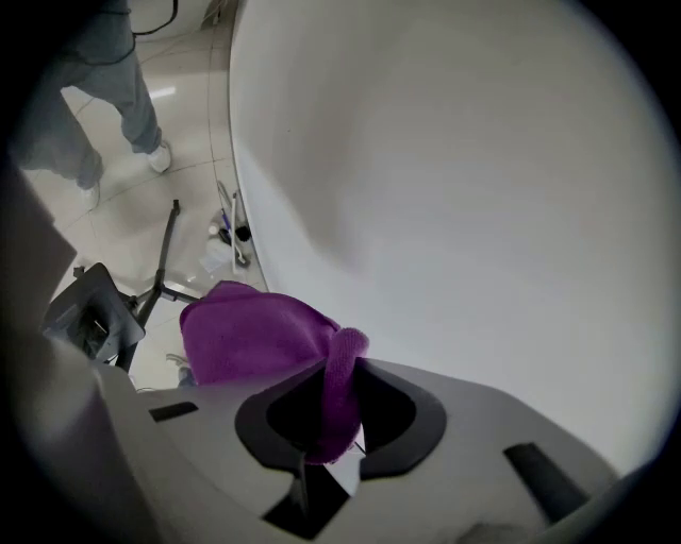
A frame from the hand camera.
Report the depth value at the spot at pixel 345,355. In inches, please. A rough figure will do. Looks like 4 in.
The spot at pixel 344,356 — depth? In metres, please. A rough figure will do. The depth is 0.09 m.
